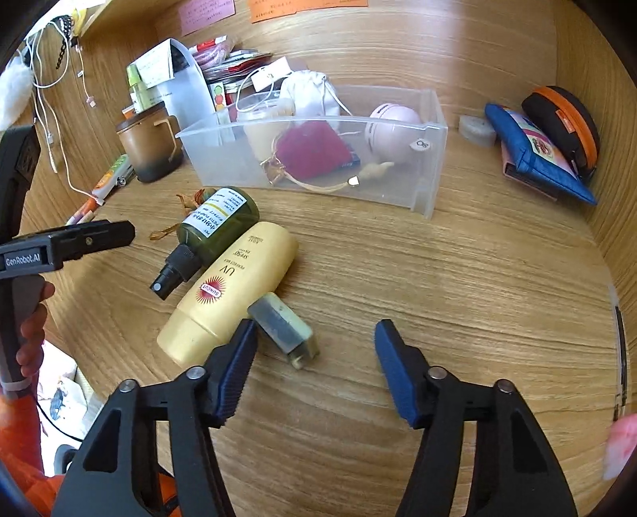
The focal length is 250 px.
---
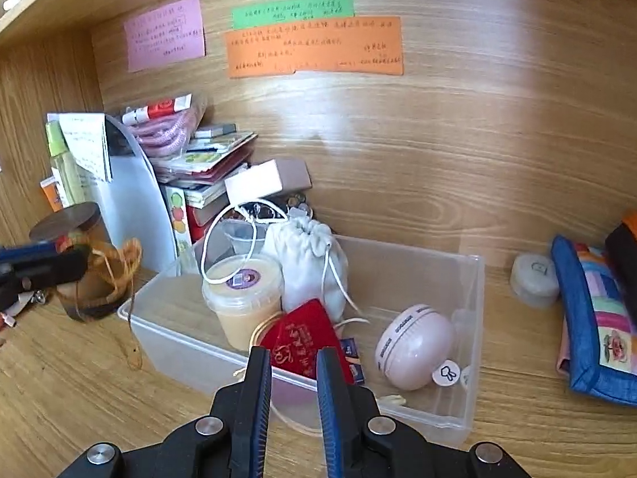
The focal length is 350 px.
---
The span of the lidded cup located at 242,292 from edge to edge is 60 mm.
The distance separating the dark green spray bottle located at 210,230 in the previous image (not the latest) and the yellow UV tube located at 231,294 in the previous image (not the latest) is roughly 50 mm.
